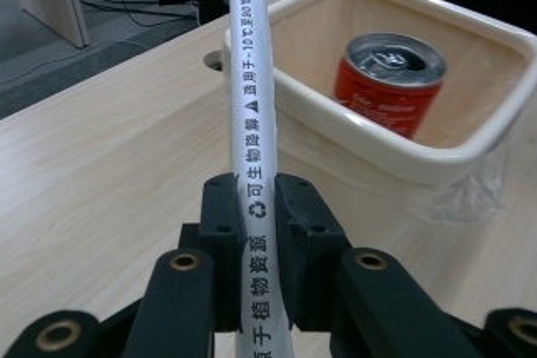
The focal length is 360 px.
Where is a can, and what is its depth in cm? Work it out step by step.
Location: (390, 66)
Opposite edges: (345, 55), (432, 98)
Span in pixels = sqrt((432 - 345)^2 + (98 - 55)^2) = 97 px
Actual span ≈ 5.1 cm
Distance from the camera = focal length * actual span / span in pixels = 360 * 5.1 / 97 = 18.9 cm
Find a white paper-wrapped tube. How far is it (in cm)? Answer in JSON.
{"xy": [263, 350], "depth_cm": 7.8}
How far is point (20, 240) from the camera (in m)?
0.287
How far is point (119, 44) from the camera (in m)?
1.676
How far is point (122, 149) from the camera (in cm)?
35.7
